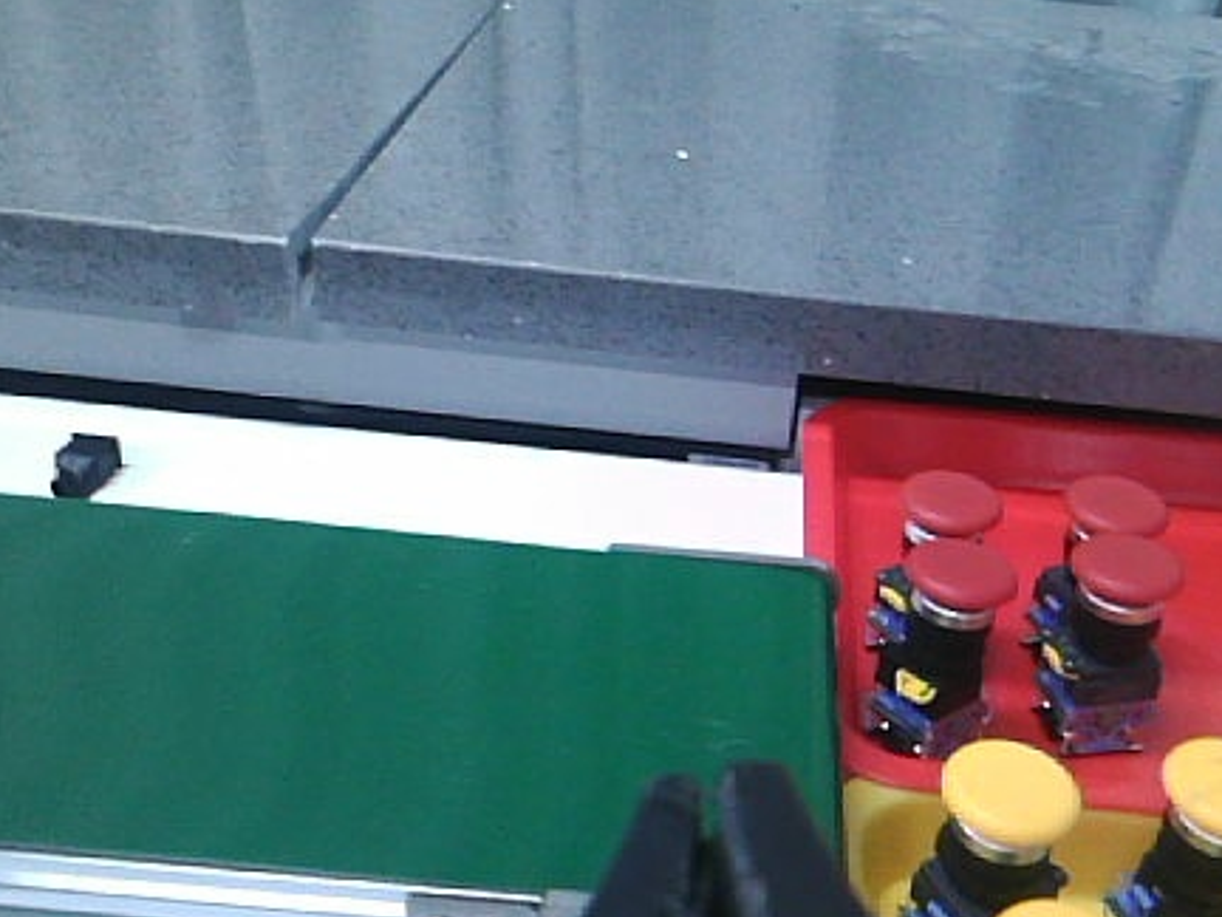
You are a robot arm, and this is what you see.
Determine whether the yellow button at <1011, 793> is narrower than 20 millimeters.
No
What distance is the red button at <968, 575> from the camera at, in millimetres?
~462 millimeters
What's the distance to the yellow button at <1011, 793> from the camera position, in millimetres?
~381 millimeters
